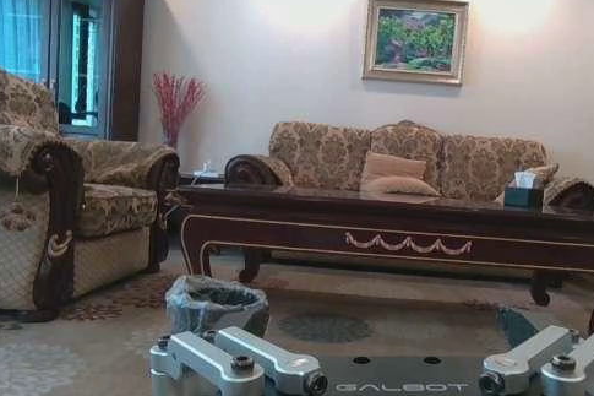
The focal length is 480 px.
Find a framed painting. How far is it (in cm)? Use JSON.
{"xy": [414, 42], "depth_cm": 381.3}
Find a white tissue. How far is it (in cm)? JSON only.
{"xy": [523, 179], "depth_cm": 208.6}
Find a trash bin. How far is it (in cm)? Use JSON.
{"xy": [202, 304], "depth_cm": 113.2}
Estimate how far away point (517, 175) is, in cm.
210.2
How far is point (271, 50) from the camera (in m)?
3.865
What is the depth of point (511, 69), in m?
3.801
